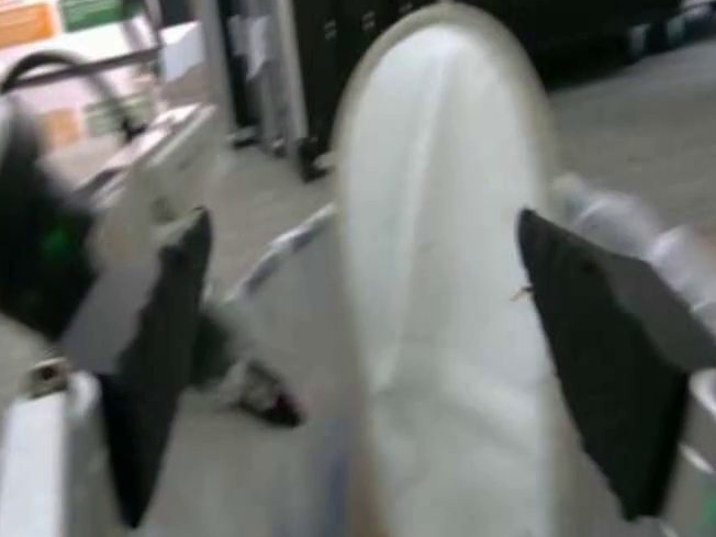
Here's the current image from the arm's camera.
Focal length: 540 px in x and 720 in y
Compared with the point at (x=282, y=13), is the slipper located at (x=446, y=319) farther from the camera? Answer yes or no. No.
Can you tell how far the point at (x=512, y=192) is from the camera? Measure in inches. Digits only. 8.6
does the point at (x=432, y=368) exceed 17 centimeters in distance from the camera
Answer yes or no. Yes.
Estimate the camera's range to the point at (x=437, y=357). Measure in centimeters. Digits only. 22.3
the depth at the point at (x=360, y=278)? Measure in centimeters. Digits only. 23.8
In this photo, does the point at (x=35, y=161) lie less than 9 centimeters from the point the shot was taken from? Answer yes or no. No.
